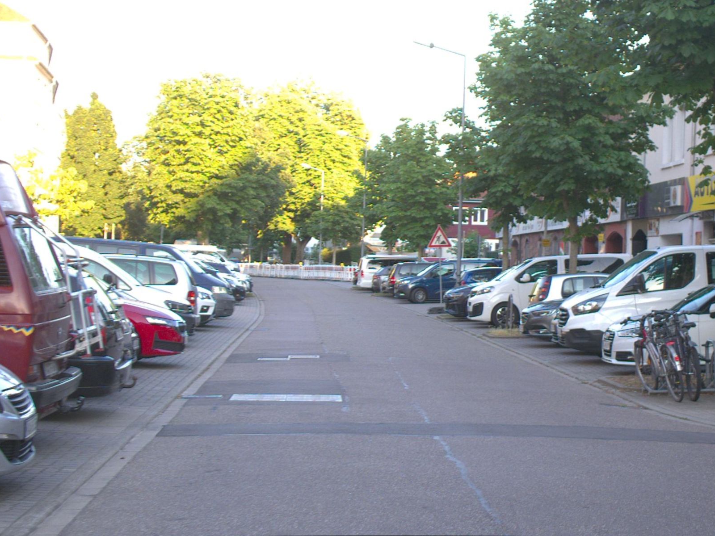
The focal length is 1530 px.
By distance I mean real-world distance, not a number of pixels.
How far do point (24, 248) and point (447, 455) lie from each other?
12.6ft

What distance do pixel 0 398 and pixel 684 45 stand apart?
39.7 ft

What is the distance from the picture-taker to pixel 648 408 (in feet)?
60.3

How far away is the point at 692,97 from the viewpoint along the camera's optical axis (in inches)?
786

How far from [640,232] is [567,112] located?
18.5m

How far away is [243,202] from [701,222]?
28.0m

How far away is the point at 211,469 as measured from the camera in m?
11.8

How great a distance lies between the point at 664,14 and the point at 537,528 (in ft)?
36.0

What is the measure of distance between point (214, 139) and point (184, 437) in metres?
55.2

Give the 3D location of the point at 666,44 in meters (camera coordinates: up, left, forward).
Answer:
(3.29, -4.57, 22.59)

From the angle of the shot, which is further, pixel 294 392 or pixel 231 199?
pixel 231 199

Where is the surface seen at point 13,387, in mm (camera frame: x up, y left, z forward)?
(-755, 2194, 9803)

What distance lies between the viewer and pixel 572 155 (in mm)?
33752

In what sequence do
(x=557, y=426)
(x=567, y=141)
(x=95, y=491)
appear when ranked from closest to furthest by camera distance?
(x=95, y=491) < (x=557, y=426) < (x=567, y=141)

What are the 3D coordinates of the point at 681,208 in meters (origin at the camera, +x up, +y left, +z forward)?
(1.76, -9.62, 45.31)

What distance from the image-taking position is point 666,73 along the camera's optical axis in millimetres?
21650

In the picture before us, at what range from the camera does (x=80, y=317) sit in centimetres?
1189

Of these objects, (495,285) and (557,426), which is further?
(495,285)

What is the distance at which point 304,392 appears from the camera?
62.2 feet

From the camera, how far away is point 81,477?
1116 cm

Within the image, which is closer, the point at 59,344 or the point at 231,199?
the point at 59,344

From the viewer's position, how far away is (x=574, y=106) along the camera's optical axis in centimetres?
3468

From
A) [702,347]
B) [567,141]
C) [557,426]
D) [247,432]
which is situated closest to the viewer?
[247,432]
